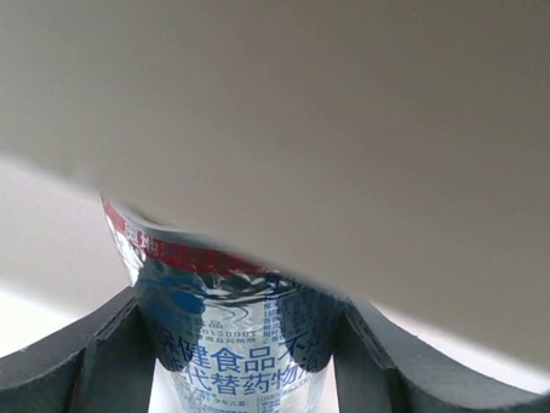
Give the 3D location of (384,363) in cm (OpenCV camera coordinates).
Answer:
(1.9, 2.7, 8.0)

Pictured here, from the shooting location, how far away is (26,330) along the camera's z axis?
0.600ft

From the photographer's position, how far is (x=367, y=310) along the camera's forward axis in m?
0.115

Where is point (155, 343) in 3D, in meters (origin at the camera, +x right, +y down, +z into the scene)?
(-0.030, 0.034, 0.117)

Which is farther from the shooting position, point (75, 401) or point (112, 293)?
point (112, 293)

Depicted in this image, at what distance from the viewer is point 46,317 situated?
18.8 centimetres

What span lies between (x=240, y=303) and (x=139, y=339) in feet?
0.098

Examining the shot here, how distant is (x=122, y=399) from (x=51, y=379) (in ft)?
0.108

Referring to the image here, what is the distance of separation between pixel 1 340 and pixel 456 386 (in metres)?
0.174

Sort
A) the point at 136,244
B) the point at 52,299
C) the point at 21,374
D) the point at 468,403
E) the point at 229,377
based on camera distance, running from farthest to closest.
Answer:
the point at 52,299
the point at 229,377
the point at 136,244
the point at 21,374
the point at 468,403

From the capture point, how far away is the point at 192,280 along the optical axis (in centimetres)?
9.5

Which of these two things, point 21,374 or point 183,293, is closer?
point 21,374

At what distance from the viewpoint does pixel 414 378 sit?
0.071m

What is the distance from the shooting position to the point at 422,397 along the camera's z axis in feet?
0.193

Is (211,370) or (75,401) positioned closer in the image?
(75,401)

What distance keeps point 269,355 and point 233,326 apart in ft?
0.049

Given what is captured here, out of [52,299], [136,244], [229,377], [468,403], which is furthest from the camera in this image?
[52,299]

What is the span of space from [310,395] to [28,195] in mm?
159

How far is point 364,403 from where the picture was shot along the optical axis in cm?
9.1

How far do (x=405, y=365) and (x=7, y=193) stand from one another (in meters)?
0.200

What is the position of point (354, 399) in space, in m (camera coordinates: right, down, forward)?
(0.017, 0.042, 0.100)

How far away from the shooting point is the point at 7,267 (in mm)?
195

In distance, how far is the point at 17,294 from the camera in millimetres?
189
